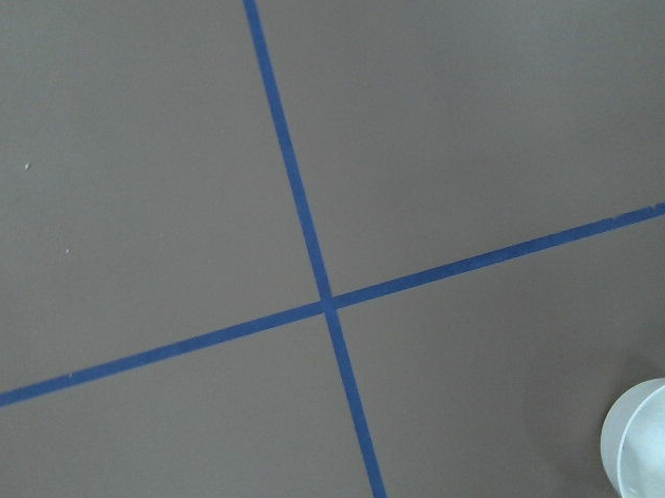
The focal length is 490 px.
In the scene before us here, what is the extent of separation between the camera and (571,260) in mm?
389

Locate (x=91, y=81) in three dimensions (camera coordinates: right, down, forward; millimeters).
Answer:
(-195, -135, 397)

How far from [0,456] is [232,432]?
183mm

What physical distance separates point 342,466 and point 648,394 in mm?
233

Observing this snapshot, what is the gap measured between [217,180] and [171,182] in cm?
3.7

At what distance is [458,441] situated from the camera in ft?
1.251

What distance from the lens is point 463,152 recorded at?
0.394m

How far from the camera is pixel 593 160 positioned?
15.49 inches

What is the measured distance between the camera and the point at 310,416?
382mm

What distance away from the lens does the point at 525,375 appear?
1.260ft

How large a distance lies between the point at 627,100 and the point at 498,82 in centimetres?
10.6

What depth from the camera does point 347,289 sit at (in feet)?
1.274

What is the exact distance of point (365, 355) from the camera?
15.17 inches

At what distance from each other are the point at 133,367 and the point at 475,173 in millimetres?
312

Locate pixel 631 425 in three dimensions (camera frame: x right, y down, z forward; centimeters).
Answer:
(23.1, 13.7, 37.6)

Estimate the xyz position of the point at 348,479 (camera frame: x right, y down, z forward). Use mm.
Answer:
(13, 179, 379)

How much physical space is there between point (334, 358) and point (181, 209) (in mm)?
170

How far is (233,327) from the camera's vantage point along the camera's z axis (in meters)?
0.386
